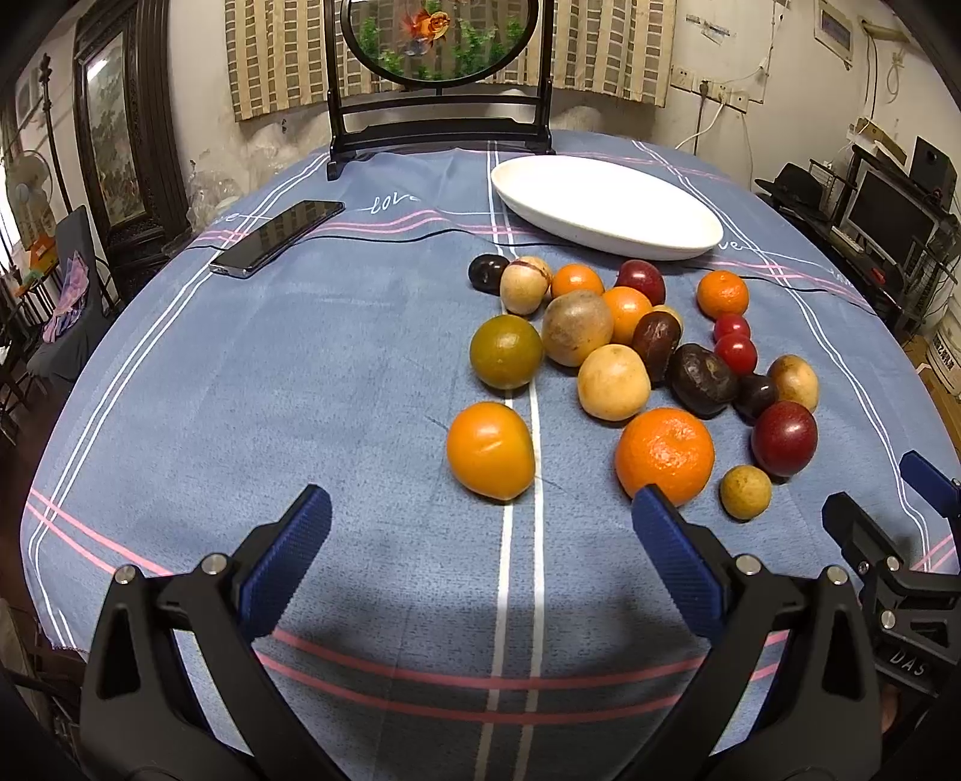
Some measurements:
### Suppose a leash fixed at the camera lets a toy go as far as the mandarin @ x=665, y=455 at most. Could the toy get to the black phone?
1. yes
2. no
2.

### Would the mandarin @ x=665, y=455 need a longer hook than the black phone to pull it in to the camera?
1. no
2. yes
1.

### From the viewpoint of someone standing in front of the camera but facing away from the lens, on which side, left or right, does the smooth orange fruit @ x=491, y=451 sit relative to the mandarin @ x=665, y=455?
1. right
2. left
2.

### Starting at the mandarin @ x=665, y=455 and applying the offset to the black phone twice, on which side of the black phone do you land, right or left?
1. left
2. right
1.

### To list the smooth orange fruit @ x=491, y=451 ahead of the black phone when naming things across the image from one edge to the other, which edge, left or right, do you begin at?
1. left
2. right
2.

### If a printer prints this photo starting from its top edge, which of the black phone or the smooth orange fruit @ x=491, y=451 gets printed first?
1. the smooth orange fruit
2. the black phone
2.

